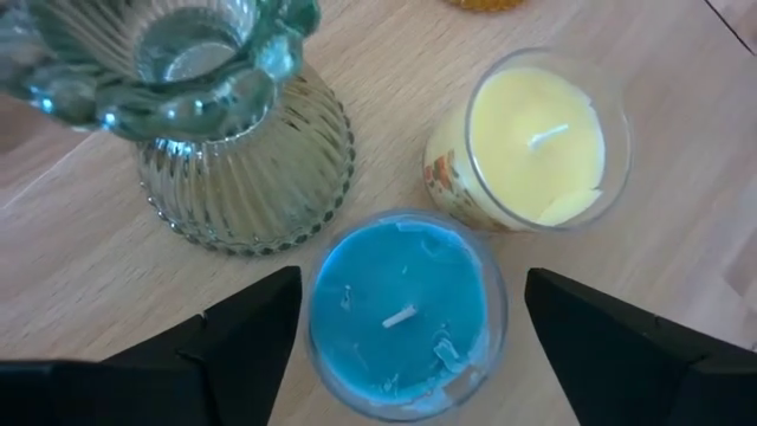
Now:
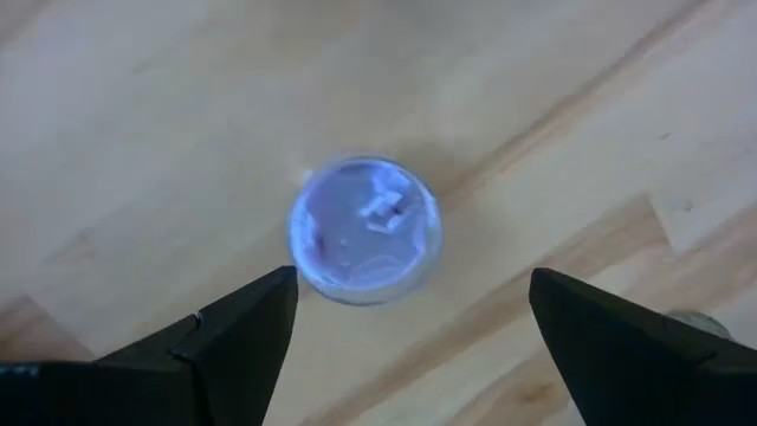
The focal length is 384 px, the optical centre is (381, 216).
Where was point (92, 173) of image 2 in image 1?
out of view
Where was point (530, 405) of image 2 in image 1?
out of view
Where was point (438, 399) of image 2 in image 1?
out of view
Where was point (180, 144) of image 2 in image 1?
out of view
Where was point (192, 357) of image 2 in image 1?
on the gripper
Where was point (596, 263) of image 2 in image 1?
out of view
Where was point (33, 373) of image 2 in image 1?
on the gripper
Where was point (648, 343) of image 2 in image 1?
on the gripper
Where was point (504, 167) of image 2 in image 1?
out of view
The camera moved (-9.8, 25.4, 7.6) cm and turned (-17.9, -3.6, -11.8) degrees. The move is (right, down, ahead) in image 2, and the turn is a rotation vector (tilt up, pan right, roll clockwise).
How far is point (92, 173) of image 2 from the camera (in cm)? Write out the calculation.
Match in image 1: out of view, so can't triangulate
Depth by eye ≈ 15.1 cm
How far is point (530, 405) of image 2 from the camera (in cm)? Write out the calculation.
Match in image 1: out of view, so can't triangulate
Depth by eye ≈ 20.5 cm
